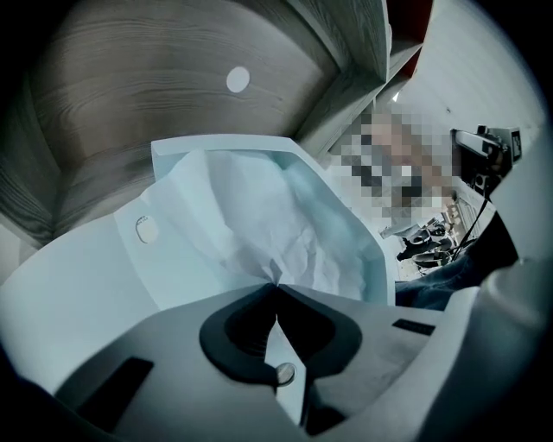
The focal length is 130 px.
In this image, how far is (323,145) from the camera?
0.395m

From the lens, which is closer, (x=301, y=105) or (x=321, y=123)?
(x=301, y=105)

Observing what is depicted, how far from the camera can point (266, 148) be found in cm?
15.6

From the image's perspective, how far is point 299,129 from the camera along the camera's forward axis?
0.417 m

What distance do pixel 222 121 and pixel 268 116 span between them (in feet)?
0.428

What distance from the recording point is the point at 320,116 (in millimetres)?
354

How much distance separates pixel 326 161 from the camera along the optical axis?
19.53 inches

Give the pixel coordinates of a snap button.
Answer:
(148,230)

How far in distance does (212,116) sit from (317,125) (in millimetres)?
342

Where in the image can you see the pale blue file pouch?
(104, 286)

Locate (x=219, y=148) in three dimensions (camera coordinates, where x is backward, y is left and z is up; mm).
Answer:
(-126, 60, 79)

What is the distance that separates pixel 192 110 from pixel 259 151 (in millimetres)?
161

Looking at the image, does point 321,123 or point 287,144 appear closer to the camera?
point 287,144

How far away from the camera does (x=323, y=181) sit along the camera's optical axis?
0.608 ft

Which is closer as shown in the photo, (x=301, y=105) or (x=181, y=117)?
(x=181, y=117)

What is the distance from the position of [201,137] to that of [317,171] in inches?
6.69

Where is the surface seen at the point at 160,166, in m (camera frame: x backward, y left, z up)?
(-0.094, 0.107, 0.052)

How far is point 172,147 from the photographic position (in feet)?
0.304

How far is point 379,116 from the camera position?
398 mm
